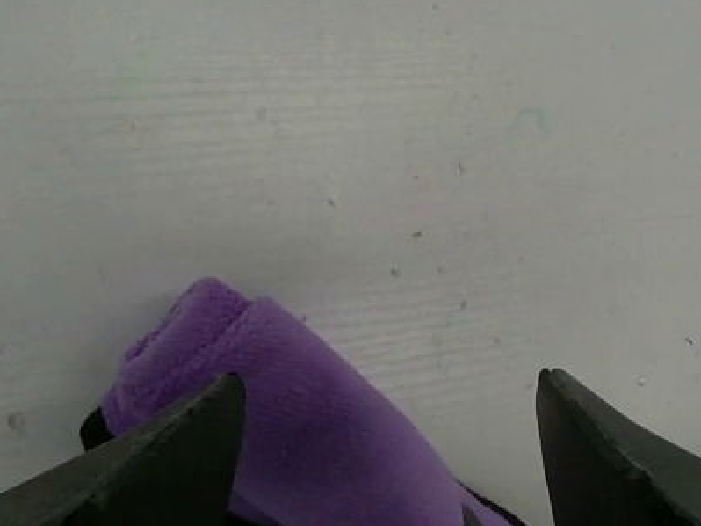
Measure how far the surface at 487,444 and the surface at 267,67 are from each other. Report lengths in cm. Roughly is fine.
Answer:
About 16 centimeters.
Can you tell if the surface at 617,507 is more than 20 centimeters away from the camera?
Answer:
No.
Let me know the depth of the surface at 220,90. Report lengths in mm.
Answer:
About 216 millimeters.
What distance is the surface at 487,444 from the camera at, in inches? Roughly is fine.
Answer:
About 10 inches.
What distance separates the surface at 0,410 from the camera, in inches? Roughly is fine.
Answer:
About 8 inches.
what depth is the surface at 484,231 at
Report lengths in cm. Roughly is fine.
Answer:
About 25 centimeters.
